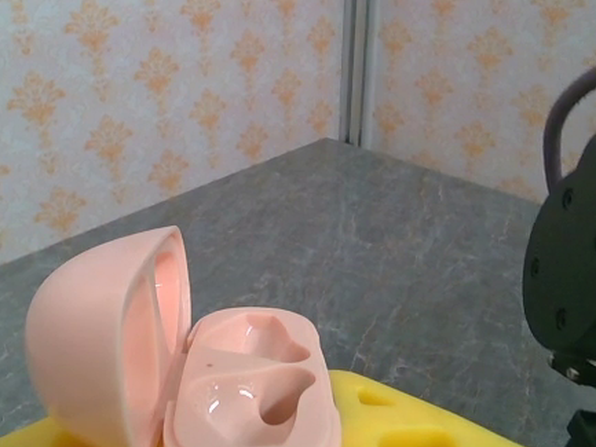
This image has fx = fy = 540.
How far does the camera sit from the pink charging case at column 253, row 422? 69 millimeters
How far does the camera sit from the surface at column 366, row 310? 487 millimeters
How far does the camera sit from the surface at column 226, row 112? 701 millimeters
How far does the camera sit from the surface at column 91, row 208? 598 millimeters
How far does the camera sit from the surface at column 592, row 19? 623 millimeters
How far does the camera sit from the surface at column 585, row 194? 165 millimeters
